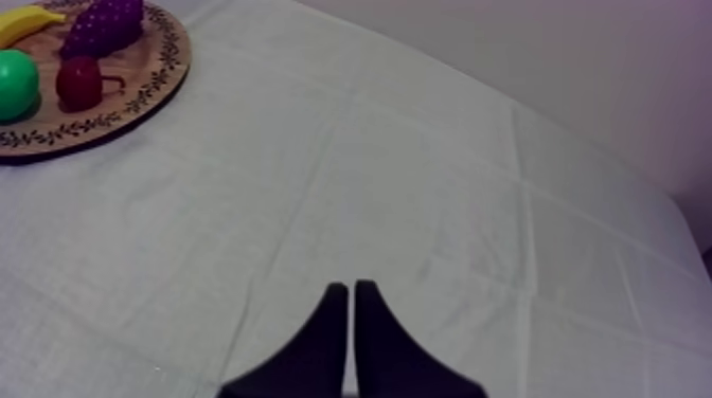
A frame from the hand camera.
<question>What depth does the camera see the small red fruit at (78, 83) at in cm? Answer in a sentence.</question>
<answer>It's about 32.9 centimeters away.</answer>
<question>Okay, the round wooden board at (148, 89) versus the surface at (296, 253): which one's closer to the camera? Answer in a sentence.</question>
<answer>The surface at (296, 253) is closer.</answer>
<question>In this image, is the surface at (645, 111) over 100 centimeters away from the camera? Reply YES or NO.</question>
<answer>NO.</answer>
